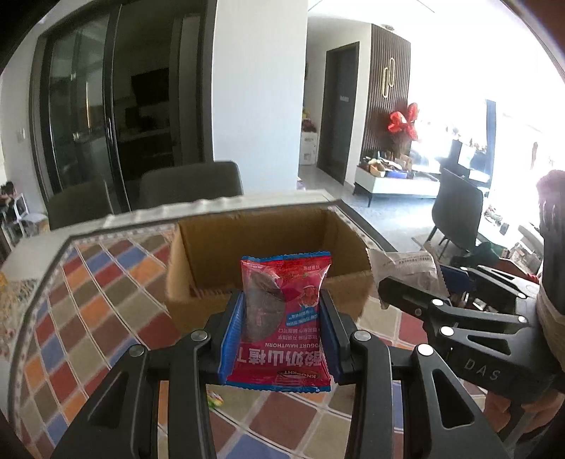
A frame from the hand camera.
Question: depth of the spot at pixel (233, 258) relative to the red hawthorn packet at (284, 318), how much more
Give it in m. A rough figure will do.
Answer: Around 0.2 m, I think.

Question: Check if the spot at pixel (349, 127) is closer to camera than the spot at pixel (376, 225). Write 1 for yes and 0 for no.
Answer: 0

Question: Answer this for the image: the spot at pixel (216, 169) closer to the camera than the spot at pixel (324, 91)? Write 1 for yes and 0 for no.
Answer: 1

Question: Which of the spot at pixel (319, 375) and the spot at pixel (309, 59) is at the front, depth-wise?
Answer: the spot at pixel (319, 375)

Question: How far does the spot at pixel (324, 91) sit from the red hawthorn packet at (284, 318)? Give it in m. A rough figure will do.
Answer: About 3.6 m.

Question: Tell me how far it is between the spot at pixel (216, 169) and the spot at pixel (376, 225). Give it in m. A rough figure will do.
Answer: Close to 1.8 m.

